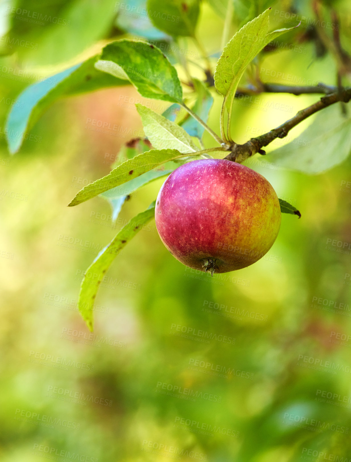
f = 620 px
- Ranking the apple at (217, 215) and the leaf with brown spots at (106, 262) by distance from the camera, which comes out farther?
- the leaf with brown spots
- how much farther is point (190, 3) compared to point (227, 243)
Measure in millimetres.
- 167 mm
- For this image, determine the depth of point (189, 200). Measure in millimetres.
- 329 mm
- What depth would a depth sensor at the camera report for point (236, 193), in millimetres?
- 328 mm
